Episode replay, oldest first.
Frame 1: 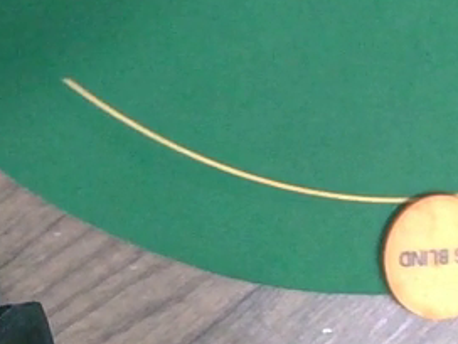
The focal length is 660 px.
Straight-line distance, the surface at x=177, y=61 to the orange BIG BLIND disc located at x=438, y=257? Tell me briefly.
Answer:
I'd say 12.5 centimetres.
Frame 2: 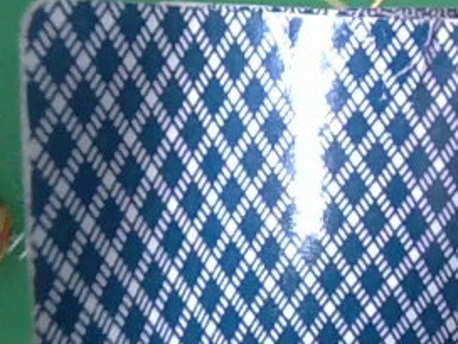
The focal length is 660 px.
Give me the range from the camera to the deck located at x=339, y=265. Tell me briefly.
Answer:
Roughly 6.1 centimetres from the viewpoint.
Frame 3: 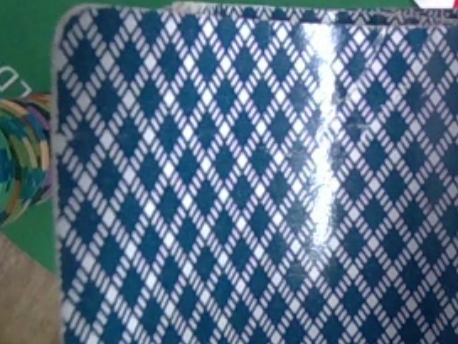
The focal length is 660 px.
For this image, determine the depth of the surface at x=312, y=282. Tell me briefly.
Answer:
6.2 centimetres from the camera.
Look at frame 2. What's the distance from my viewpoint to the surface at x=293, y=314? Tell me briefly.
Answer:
That's 6.3 centimetres.
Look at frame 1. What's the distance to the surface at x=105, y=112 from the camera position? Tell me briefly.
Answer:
It's about 24.0 centimetres away.
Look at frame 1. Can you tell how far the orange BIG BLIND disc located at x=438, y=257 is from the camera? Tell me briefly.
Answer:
Looks like 25.4 centimetres.
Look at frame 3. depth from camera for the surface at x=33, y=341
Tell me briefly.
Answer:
It's roughly 30.4 centimetres from the lens.
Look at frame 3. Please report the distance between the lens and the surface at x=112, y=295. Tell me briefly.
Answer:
The depth is 6.3 centimetres.
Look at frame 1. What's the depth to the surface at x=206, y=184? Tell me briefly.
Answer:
24.6 centimetres.
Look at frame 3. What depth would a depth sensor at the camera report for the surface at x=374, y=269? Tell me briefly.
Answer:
It's about 6.1 centimetres away.
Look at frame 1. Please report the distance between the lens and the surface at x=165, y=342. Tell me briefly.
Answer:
I'd say 24.9 centimetres.
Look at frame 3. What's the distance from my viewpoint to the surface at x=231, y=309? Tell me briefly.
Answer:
6.3 centimetres, roughly.
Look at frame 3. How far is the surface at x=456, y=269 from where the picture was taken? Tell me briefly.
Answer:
I'd say 5.9 centimetres.
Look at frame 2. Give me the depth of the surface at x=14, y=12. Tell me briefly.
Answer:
About 28.6 centimetres.
